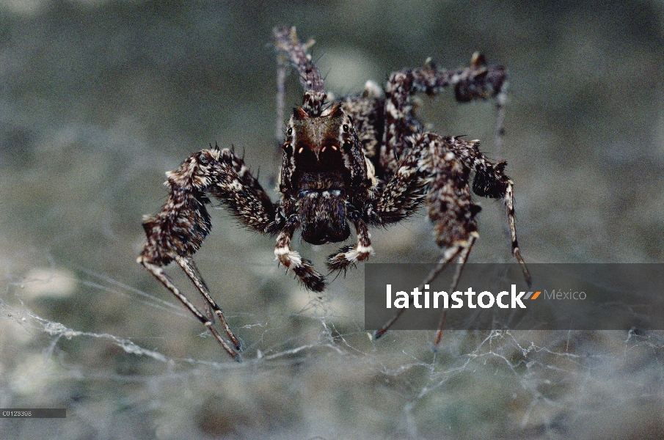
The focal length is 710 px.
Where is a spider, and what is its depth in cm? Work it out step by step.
Location: (337, 179)
Opposite edges: (138, 258), (499, 103)
Size in the image = √((499 - 138)² + (258 - 103)²) = 393 px
True size ≈ 1.7 cm
Distance = focal length × true size / size in the image = 710 × 1.7 / 393 = 3.1 cm
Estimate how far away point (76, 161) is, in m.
0.04
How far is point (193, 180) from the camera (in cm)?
2.9
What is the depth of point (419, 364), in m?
0.03
